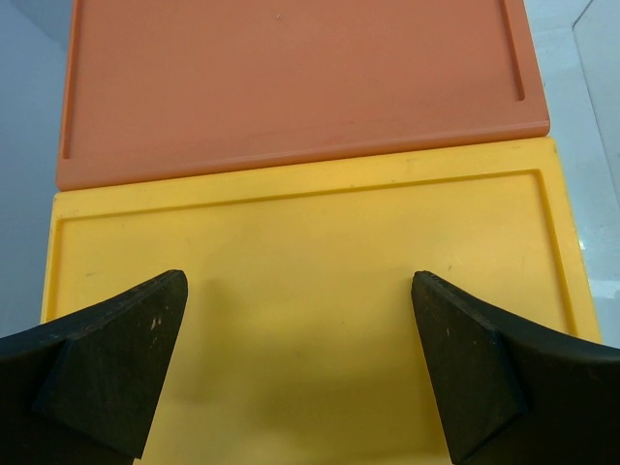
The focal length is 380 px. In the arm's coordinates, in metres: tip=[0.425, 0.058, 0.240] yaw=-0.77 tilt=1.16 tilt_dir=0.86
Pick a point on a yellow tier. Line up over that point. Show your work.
Yellow tier: pixel (310, 232)
Spot straight below the gripper: (303, 284)
Offset right in the image ≈ 0.003 m
Offset up in the image ≈ 0.023 m
Image right, in the arm's axes = (cos(yaw), sin(yaw)) = (cos(-0.77), sin(-0.77)) = (0.718, -0.696)
Image up, in the arm's axes = (-sin(yaw), cos(yaw)) = (0.696, 0.718)
Move = offset right × image right + offset up × image up = 0.003 × (0.718, -0.696) + 0.023 × (0.696, 0.718) = (0.018, 0.014) m
Goal = tip + move = (0.425, 0.058) + (0.018, 0.014) = (0.443, 0.072) m
Length of the move = √(0.018² + 0.014²) = 0.023 m
Lined up to begin with (within 0.02 m)? 0.023 ≥ 0.02, so no
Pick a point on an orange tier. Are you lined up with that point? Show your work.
Orange tier: pixel (291, 86)
Spot straight below the gripper: (303, 284)
Offset right in the image ≈ -0.005 m
Offset up in the image ≈ 0.094 m
Image right, in the arm's axes = (cos(yaw), sin(yaw)) = (cos(-0.77), sin(-0.77)) = (0.718, -0.696)
Image up, in the arm's axes = (-sin(yaw), cos(yaw)) = (0.696, 0.718)
Move = offset right × image right + offset up × image up = -0.005 × (0.718, -0.696) + 0.094 × (0.696, 0.718) = (0.062, 0.071) m
Goal = tip + move = (0.425, 0.058) + (0.062, 0.071) = (0.487, 0.129) m
Length of the move = √(0.062² + 0.071²) = 0.094 m
Lined up (within 0.02 m)? 0.094 ≥ 0.02, so no
